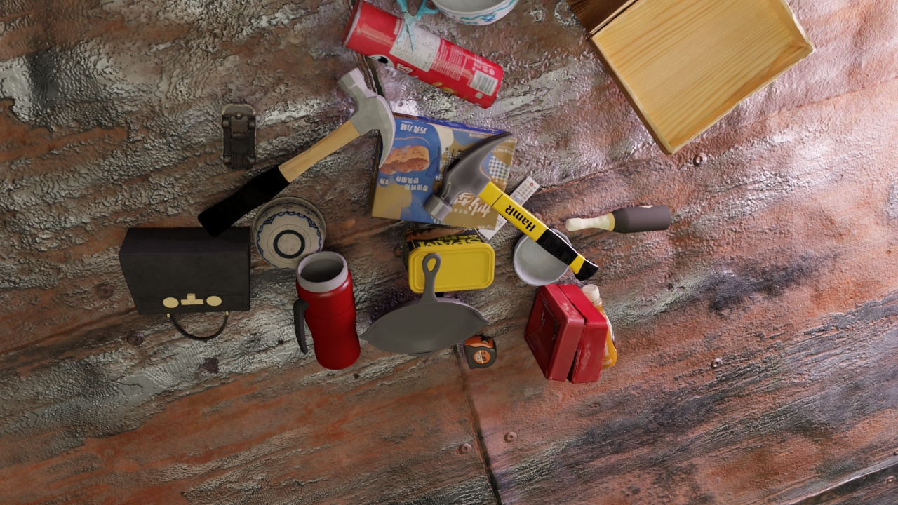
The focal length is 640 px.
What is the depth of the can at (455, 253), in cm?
104.4
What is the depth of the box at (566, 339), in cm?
112.3
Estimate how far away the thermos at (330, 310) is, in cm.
101.9
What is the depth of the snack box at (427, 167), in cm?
100.4
